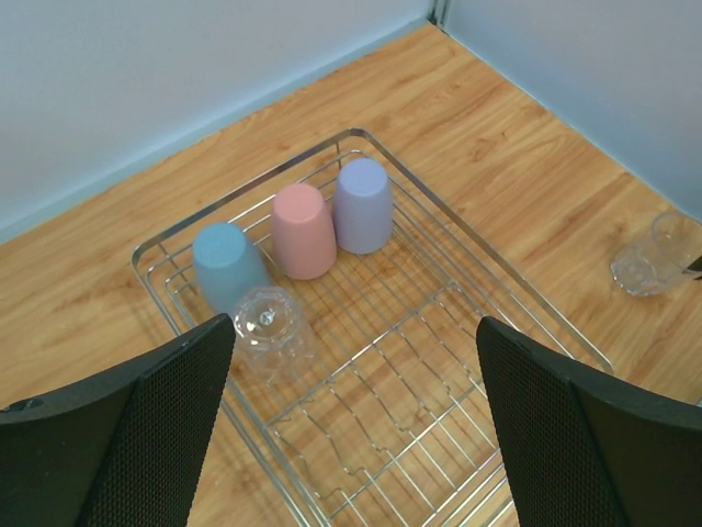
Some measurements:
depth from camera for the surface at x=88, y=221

Depth: 56.7 centimeters.

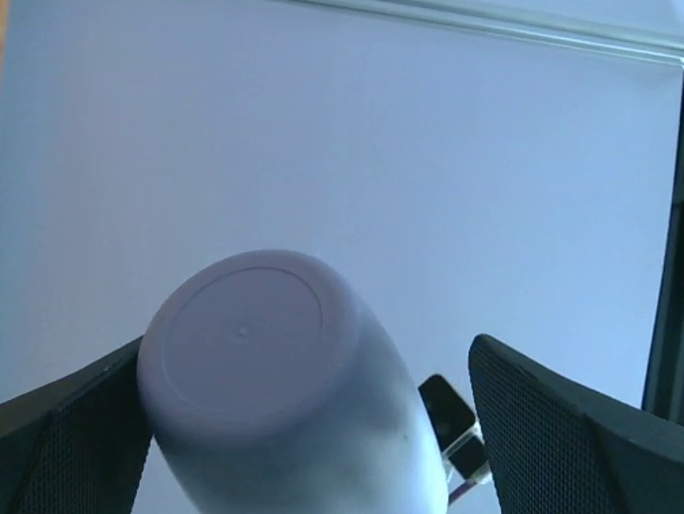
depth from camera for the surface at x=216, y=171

Depth: 72.3 centimeters.

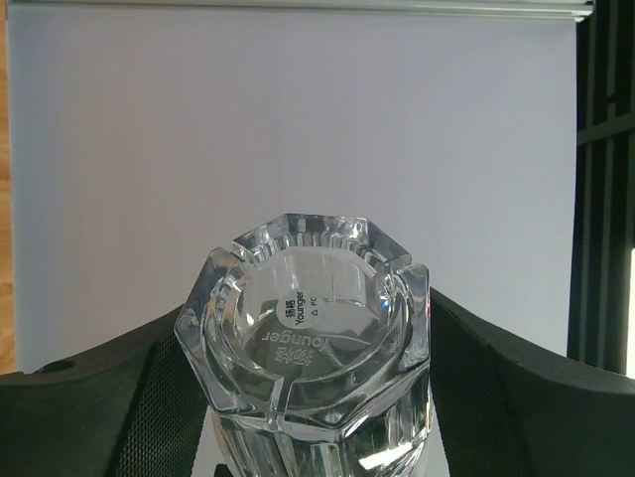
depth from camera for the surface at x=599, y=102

Depth: 169.1 centimeters.

